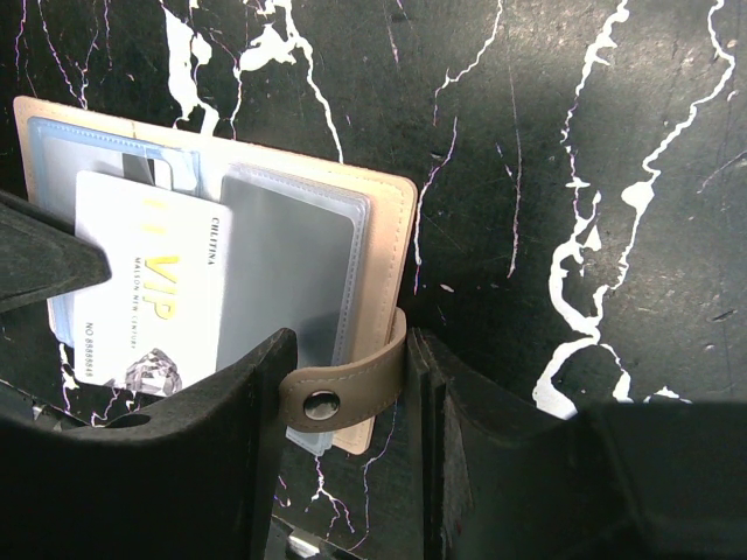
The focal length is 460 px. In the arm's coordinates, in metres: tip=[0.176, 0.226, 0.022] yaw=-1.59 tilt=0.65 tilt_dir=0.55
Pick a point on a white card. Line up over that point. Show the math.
White card: pixel (146, 326)
Spot straight below the gripper: (349, 336)
Offset right in the image: about -0.079 m
Offset up in the image: about -0.007 m (measured in the arm's xy plane; from this camera angle, the point appears above the landing spot)
Image right, in the arm's axes = (cos(yaw), sin(yaw)) = (cos(-1.59), sin(-1.59)) = (-0.019, -1.000)
Image up, in the arm's axes = (-sin(yaw), cos(yaw)) = (1.000, -0.019)
Move = offset right * image right + offset up * image up = -0.079 * (-0.019, -1.000) + (-0.007) * (1.000, -0.019) = (-0.005, 0.079) m
New position = tip + move = (0.176, 0.226) + (-0.005, 0.079) = (0.171, 0.305) m
Length of the move = sqrt((-0.005)^2 + 0.079^2) = 0.079 m
Lined up before moving (within 0.02 m)? 0.079 >= 0.02, so no
